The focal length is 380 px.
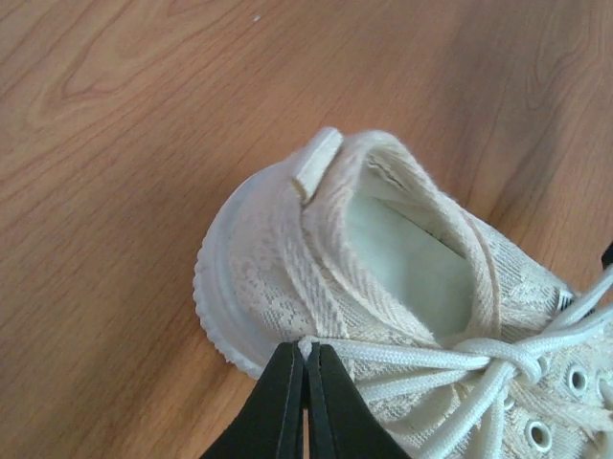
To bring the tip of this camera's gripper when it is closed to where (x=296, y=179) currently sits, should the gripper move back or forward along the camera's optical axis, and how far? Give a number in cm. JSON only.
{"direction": "back", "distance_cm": 2.0}

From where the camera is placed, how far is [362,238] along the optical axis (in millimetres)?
120

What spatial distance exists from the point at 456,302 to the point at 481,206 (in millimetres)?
95

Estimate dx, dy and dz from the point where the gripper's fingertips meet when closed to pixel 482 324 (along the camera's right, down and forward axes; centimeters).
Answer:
(5.1, -0.7, 1.3)

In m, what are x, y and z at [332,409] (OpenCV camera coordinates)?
(0.005, 0.029, 0.060)

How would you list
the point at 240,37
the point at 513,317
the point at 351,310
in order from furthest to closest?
1. the point at 240,37
2. the point at 513,317
3. the point at 351,310

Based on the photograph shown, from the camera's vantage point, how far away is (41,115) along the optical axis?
5.90 inches

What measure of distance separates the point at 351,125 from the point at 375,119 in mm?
16

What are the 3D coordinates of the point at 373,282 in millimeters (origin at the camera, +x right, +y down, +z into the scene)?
(15, 11, 82)

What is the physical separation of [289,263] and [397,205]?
0.046m

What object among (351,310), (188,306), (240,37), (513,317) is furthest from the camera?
(240,37)

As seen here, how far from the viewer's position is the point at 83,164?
148 millimetres

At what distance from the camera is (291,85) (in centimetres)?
18.7

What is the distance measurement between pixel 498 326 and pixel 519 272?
17 millimetres

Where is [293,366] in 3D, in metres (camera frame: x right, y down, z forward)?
(-0.002, 0.028, 0.078)

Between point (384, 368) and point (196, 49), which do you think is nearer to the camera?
point (384, 368)

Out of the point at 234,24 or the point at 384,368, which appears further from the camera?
the point at 234,24

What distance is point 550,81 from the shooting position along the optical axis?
0.242 meters

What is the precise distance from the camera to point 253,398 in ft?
0.212

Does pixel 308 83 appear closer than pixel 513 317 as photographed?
No

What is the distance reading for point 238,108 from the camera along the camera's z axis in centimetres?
17.5

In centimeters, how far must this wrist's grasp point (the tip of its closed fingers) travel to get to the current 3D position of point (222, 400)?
5.6

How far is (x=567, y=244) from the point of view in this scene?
201 millimetres

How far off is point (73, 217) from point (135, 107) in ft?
0.180

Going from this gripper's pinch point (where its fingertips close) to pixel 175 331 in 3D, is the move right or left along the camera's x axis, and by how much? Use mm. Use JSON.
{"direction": "left", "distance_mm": 47}

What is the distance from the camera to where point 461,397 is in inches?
4.03

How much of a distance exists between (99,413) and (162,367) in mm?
23
